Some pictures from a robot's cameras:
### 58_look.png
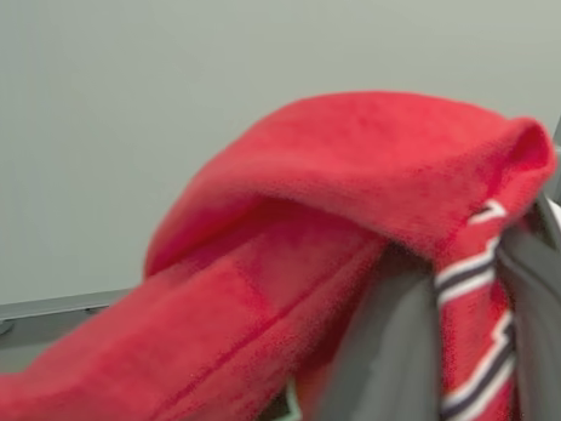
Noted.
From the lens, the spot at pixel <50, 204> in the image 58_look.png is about 0.63 m away.
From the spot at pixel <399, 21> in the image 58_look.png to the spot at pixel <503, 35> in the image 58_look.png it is 0.14 m.
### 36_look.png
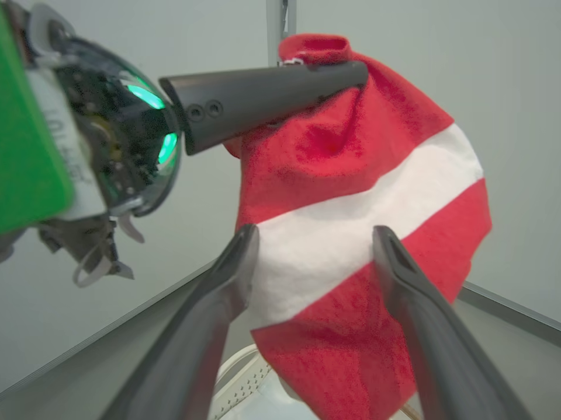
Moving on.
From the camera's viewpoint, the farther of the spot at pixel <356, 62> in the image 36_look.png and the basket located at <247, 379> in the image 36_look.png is the basket located at <247, 379> in the image 36_look.png.
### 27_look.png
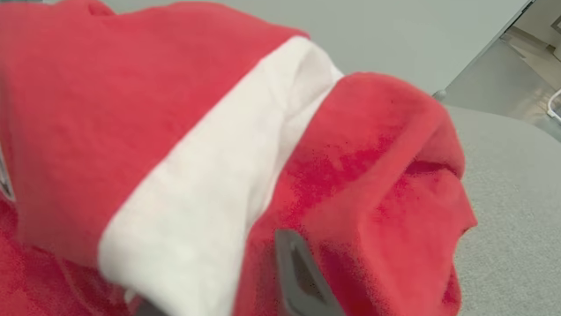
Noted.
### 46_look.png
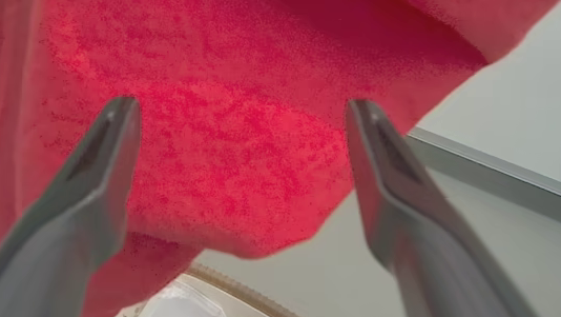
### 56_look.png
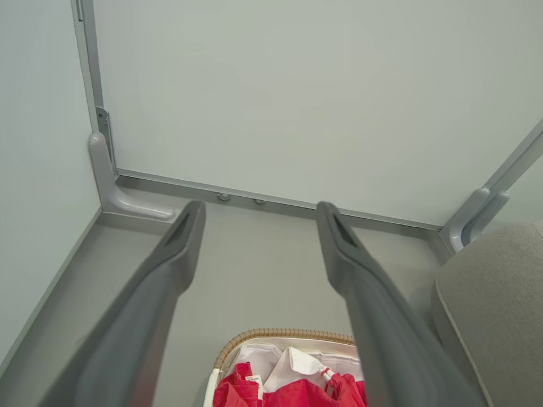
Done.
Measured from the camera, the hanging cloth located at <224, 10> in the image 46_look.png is 0.13 m away.
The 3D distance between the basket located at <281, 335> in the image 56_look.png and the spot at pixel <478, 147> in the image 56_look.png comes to 0.62 m.
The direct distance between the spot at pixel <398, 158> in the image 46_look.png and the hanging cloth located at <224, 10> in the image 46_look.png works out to 0.06 m.
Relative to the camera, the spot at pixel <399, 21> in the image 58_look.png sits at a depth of 0.60 m.
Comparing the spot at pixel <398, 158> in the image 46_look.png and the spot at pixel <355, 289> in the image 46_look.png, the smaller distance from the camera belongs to the spot at pixel <398, 158> in the image 46_look.png.
